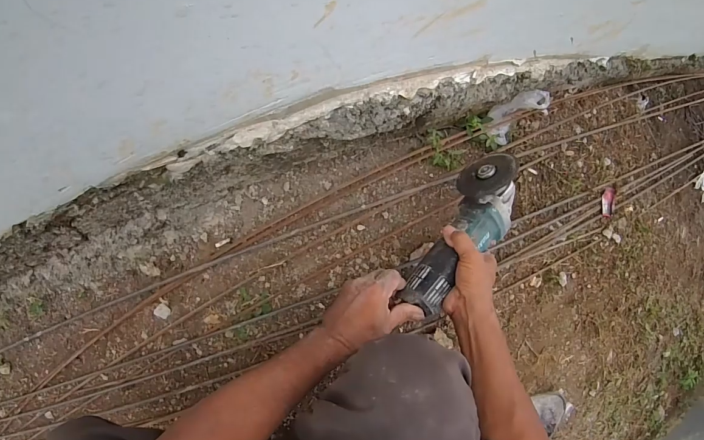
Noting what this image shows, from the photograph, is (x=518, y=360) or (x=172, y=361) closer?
(x=172, y=361)

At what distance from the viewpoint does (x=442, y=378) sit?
0.29 m

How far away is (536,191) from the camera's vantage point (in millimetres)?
725

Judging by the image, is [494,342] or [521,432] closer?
[521,432]

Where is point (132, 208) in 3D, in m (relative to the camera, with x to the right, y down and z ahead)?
(-0.355, -0.025, 0.538)

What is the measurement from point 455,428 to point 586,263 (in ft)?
2.10

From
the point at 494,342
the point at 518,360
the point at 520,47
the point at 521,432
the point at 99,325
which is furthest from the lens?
the point at 518,360

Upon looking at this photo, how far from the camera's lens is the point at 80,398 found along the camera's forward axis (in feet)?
1.79

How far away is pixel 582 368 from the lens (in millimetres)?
702

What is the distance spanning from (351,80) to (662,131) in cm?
102.5

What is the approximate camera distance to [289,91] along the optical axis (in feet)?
1.35

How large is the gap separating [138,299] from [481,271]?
593 millimetres

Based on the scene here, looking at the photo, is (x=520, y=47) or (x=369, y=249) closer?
(x=520, y=47)

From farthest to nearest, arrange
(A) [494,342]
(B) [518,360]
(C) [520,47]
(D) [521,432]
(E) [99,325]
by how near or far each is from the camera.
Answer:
(B) [518,360] → (E) [99,325] → (C) [520,47] → (A) [494,342] → (D) [521,432]

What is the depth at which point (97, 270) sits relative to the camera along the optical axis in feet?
1.95

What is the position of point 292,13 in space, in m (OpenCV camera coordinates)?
(-0.046, -0.173, 0.276)

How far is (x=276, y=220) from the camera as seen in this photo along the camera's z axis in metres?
0.66

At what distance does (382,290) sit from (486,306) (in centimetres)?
14.1

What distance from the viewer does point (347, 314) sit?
0.43m

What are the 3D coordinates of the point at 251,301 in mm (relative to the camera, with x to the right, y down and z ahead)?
(-178, 143, 637)

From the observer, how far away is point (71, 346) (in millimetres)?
575

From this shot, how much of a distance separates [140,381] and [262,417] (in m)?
0.42

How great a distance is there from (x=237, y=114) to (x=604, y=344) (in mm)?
903
